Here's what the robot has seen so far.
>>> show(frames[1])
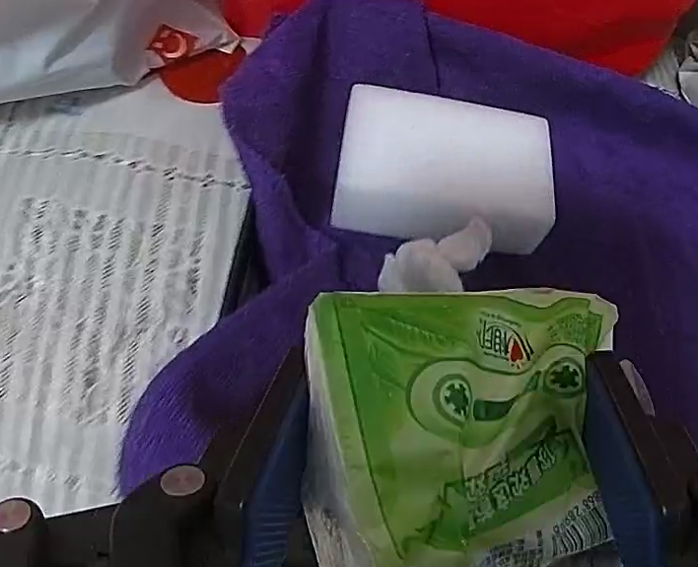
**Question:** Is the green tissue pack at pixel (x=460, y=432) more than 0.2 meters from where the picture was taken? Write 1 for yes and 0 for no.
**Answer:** 0

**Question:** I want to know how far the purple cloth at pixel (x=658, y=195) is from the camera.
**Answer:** 0.27 meters

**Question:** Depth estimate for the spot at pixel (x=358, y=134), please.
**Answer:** 0.21 meters

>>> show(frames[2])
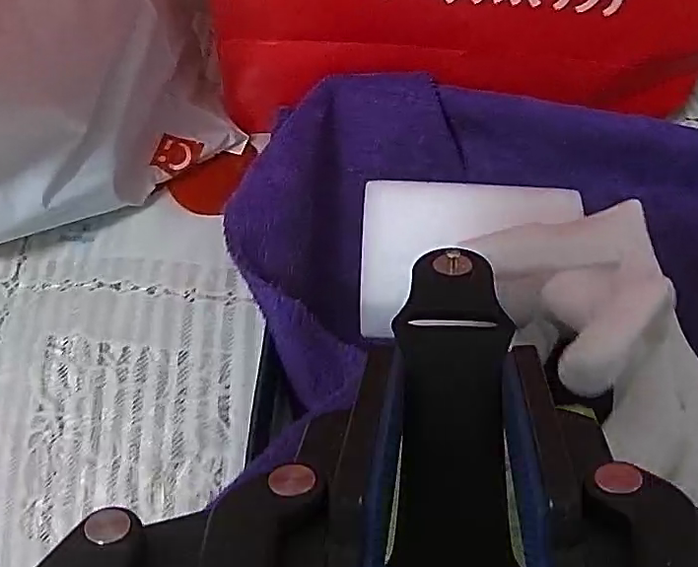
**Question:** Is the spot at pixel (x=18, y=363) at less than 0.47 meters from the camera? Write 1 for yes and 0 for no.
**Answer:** 1

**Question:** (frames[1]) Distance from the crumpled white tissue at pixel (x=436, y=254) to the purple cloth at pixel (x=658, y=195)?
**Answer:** 0.15 meters

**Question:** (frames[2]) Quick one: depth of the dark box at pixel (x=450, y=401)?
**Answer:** 0.12 meters

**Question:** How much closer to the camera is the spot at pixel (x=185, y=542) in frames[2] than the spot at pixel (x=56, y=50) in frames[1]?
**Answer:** 0.12 meters

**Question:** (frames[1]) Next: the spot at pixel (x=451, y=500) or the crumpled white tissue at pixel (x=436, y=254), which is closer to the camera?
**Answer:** The spot at pixel (x=451, y=500)

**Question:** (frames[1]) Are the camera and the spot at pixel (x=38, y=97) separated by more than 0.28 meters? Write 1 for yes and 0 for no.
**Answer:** 0

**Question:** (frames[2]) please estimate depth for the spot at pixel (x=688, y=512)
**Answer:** 0.07 meters

